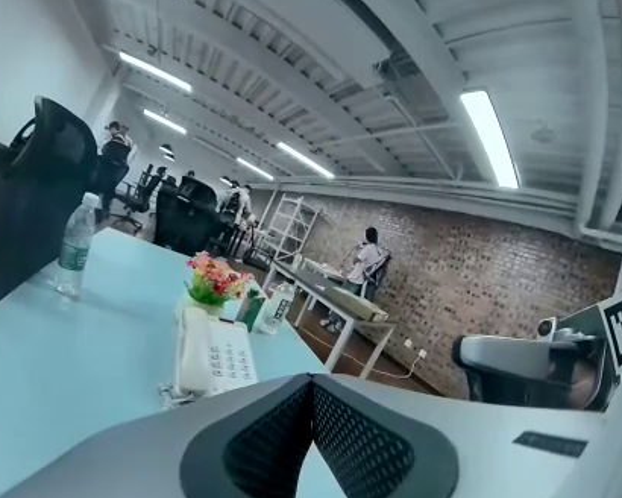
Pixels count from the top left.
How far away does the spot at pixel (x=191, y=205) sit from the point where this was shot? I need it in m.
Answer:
1.383 m.
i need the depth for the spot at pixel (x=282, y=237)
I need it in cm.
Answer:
Roughly 527.9 cm.
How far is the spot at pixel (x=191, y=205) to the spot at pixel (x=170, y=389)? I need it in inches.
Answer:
Roughly 51.2 in.
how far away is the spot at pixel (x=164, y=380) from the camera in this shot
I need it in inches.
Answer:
Close to 13.0 in.
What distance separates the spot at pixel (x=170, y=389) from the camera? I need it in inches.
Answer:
Approximately 12.4 in.
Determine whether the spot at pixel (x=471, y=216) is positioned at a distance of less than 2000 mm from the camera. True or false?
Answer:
false
